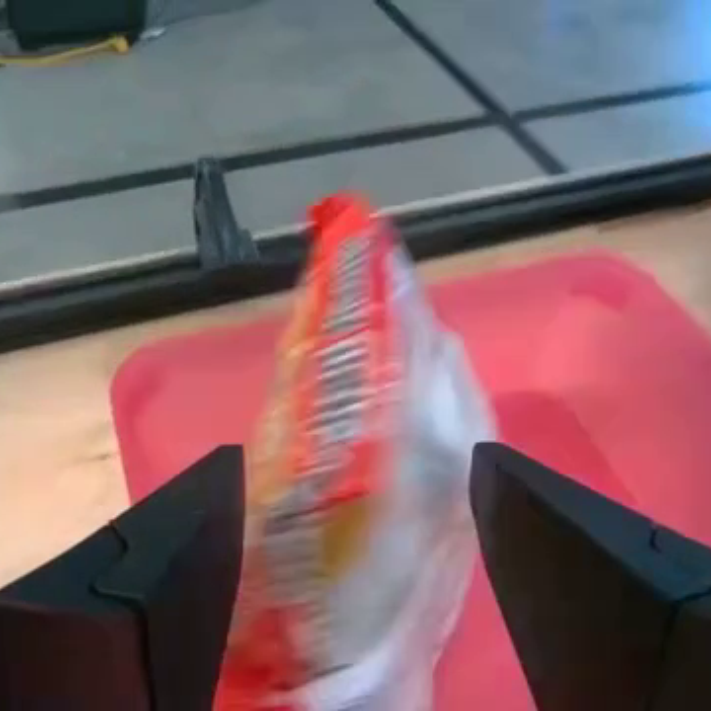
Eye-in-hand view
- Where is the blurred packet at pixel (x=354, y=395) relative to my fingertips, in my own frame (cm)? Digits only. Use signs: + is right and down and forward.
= [-0.1, -0.3, 2.6]
